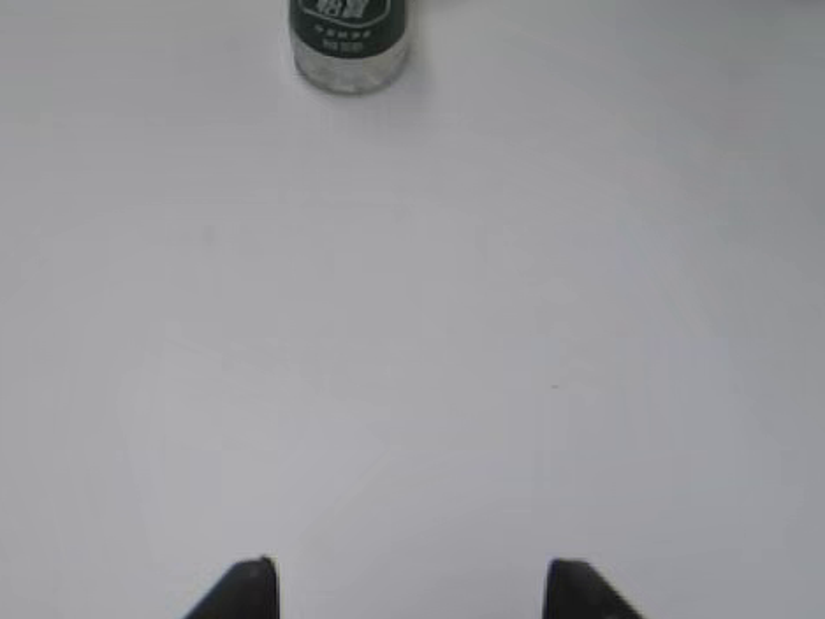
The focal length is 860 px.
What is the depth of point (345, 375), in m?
0.363
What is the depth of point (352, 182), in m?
0.410
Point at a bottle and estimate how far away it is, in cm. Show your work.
Position in the image: (349, 43)
Opposite edges: (294, 46), (407, 46)
Apparent size = 407 - 294 = 113 px
Real size ~ 5.4 cm
Distance = focal length * real size / apparent size = 860 * 5.4 / 113 = 41.1 cm
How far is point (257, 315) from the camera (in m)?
0.375
